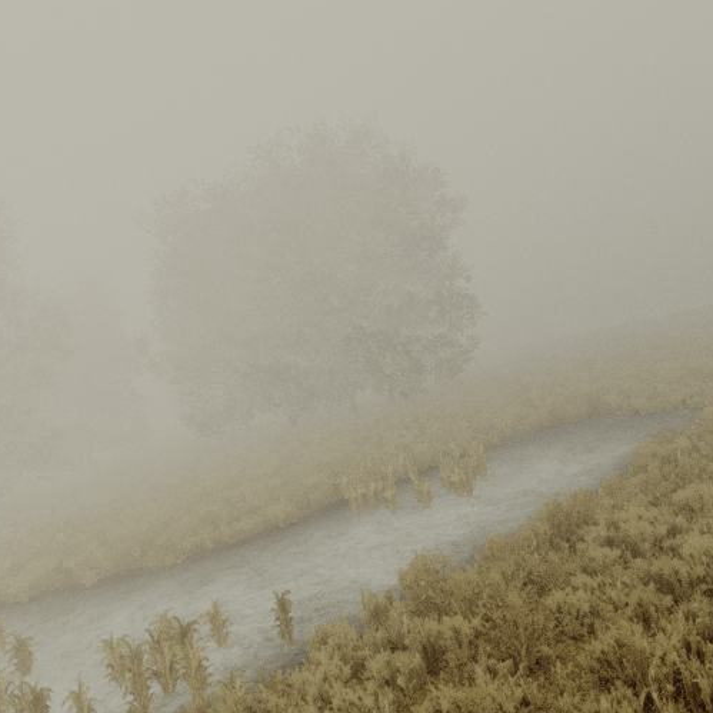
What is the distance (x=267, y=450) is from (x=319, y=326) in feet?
24.4

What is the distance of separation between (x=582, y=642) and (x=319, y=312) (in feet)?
69.1

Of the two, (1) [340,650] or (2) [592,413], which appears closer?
(1) [340,650]

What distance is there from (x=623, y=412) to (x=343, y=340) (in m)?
13.7

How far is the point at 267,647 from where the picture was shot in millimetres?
6941

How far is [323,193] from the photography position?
26.5m

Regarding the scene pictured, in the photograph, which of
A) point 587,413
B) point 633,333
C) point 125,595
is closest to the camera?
point 125,595

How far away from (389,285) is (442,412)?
1032 cm

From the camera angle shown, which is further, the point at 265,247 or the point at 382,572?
the point at 265,247

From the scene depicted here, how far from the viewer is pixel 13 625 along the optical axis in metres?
10.3

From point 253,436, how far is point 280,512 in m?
19.4

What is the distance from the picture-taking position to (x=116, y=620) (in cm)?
925

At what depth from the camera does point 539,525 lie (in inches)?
276

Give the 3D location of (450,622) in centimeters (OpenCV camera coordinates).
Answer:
(109, 306, 528)

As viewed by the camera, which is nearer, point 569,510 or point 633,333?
point 569,510

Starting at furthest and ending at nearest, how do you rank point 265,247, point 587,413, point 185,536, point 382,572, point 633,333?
point 633,333 > point 265,247 > point 587,413 > point 185,536 > point 382,572

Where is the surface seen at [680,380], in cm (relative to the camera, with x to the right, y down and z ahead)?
(1099, 80, 1512)

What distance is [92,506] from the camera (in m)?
18.8

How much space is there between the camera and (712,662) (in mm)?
4373

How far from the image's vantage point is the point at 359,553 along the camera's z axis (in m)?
9.44

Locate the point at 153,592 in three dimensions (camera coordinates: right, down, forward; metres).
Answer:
(-4.37, 5.08, 10.12)

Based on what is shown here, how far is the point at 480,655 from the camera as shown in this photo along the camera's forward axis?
5.11m
